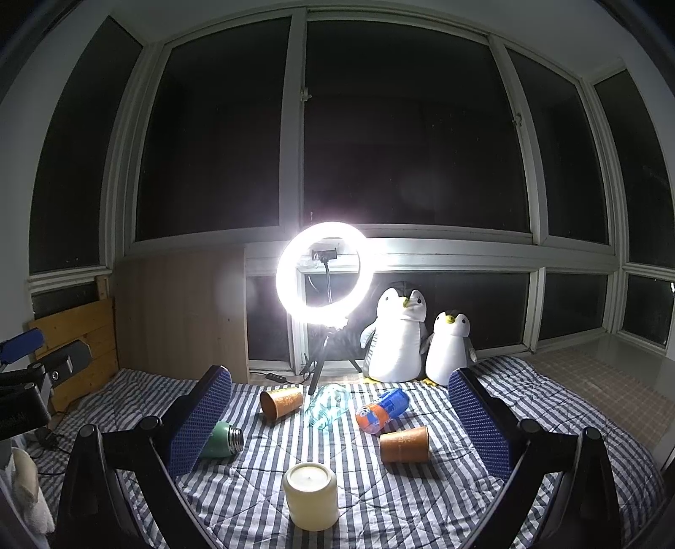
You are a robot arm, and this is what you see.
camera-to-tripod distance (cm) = 70.9
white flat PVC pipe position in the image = not in frame
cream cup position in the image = (311, 495)
